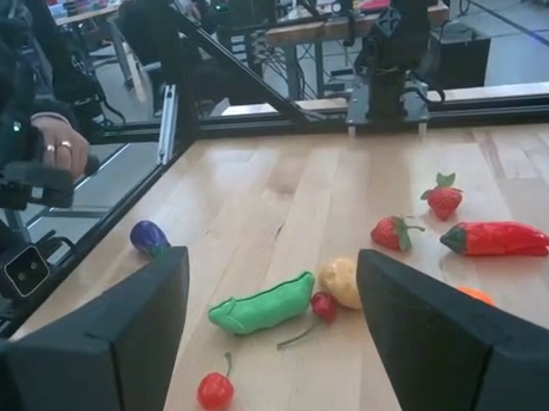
Would you say the red fruit near [389, 235] or the tan potato is farther from the gripper's fingertips?
A) the red fruit B) the tan potato
-> A) the red fruit
Which horizontal direction should the red chili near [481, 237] be moved so that it is in the centre of the image, not off to one side?
A) right B) left
-> B) left
